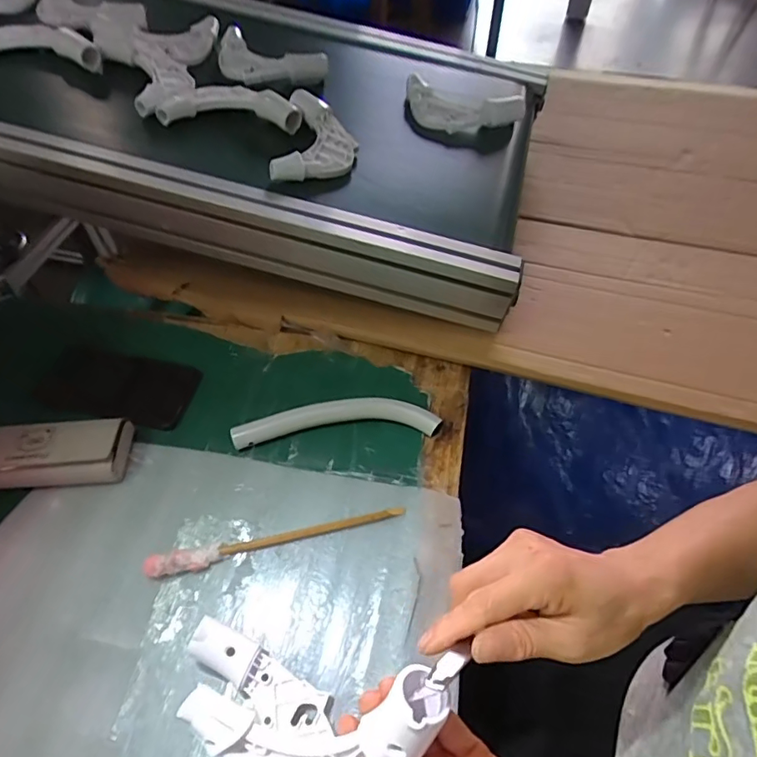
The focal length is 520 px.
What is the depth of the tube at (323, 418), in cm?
52.6
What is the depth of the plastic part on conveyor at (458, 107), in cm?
73.2
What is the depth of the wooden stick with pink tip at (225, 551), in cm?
46.3
